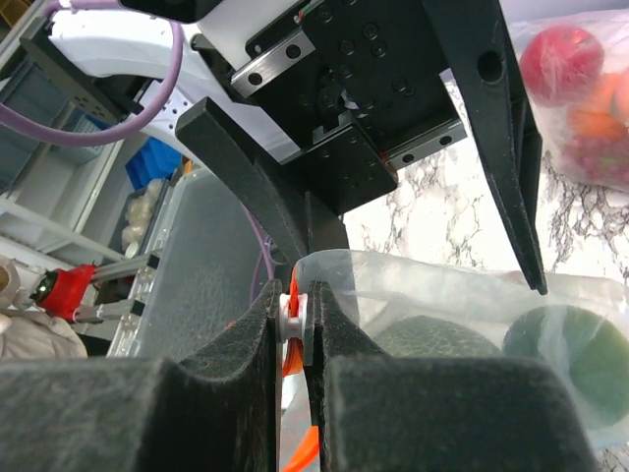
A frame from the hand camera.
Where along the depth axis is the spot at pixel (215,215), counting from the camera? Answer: About 34.4 in
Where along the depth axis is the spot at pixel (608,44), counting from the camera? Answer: About 14.9 in
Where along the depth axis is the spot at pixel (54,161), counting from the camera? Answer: About 88.7 in
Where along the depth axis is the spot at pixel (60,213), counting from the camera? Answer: About 84.9 in
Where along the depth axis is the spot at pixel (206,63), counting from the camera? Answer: About 10.9 in
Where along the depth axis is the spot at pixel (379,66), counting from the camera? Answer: About 6.1 in
